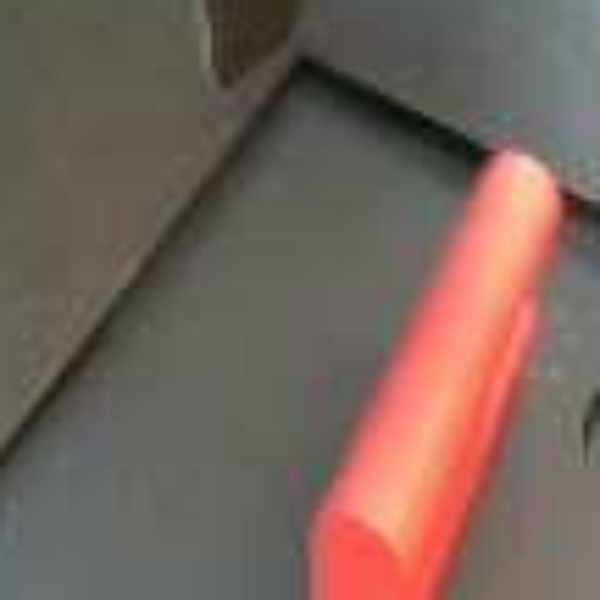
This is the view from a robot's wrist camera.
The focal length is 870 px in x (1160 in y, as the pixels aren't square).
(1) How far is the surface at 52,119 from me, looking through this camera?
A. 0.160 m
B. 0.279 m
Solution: B
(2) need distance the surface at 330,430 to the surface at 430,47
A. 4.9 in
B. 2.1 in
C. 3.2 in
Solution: A
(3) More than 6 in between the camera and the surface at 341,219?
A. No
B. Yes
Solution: B
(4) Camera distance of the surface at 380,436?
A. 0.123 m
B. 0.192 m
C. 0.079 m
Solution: B
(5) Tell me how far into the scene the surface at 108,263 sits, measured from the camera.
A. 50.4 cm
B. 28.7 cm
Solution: B
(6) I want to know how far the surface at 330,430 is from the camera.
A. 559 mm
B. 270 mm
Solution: B
